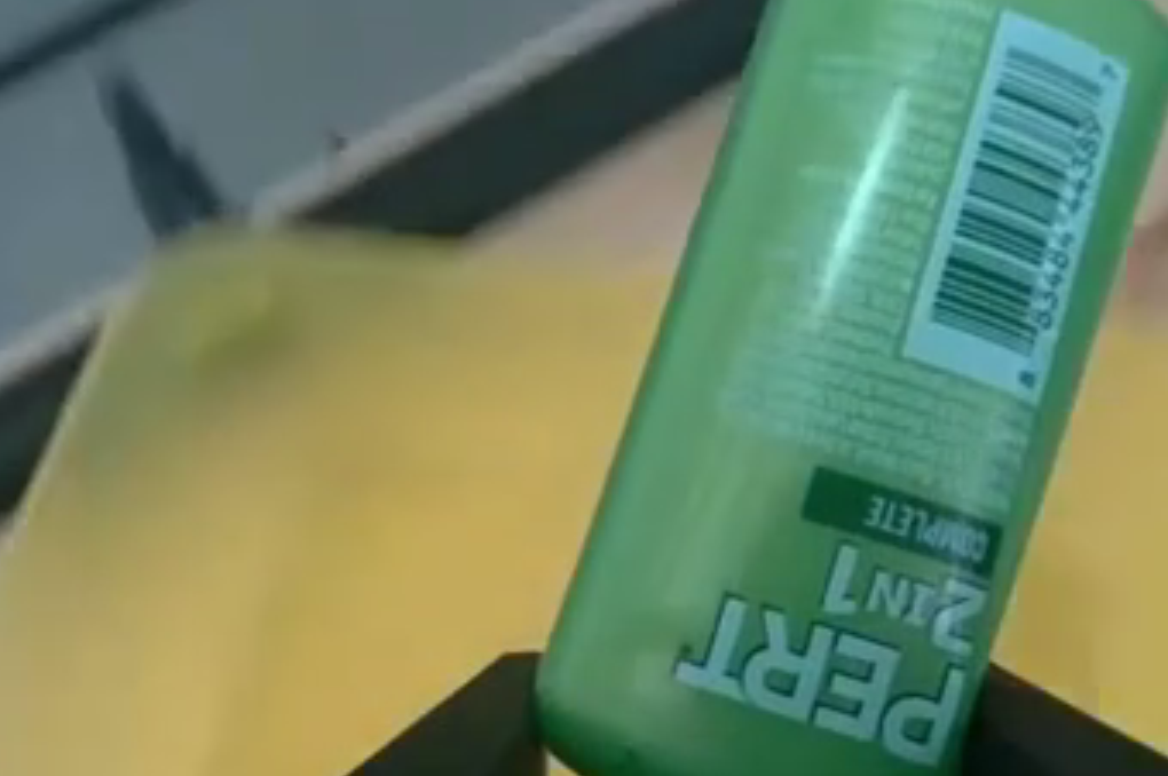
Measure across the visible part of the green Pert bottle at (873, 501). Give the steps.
True size: about 3.3 cm
Opposite edges: (625, 425), (1026, 548)
Size in pixels = sqrt((1026 - 625)^2 + (548 - 425)^2) = 419 px
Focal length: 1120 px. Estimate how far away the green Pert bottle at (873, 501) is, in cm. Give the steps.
Depth = focal length * true size / size in pixels = 1120 * 3.3 / 419 = 8.8 cm
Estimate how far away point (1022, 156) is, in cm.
8.3
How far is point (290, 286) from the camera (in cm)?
27.7
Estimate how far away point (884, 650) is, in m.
0.082
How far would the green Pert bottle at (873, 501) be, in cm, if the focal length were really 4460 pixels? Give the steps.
Depth = focal length * true size / size in pixels = 4460 * 3.3 / 419 = 35.1 cm
